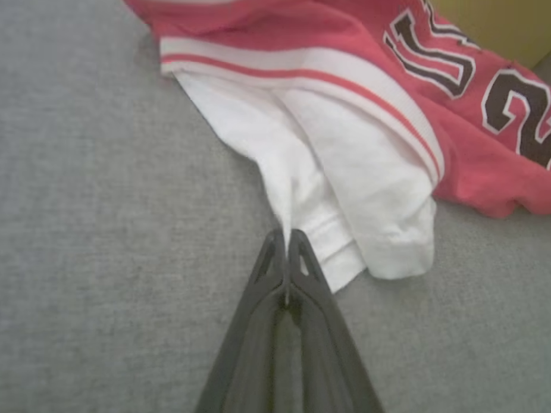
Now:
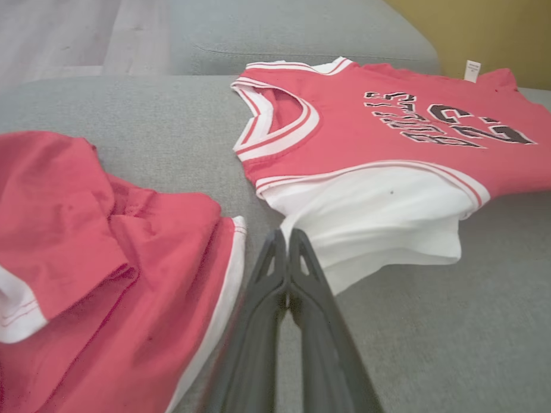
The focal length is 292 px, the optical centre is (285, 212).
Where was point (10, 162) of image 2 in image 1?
out of view
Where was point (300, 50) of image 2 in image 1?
out of view
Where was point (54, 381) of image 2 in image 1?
out of view
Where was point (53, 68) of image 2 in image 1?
out of view
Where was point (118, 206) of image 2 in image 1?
out of view
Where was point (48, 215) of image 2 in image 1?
out of view
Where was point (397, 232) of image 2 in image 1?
moved
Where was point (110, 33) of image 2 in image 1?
out of view
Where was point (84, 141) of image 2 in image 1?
out of view
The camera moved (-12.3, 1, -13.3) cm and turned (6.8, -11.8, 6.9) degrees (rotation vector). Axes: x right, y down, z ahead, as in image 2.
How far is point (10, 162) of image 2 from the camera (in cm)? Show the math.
Match in image 1: out of view, so can't triangulate
Depth ≈ 18.3 cm
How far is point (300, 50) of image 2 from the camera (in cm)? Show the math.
Match in image 1: out of view, so can't triangulate
Depth ≈ 51.5 cm
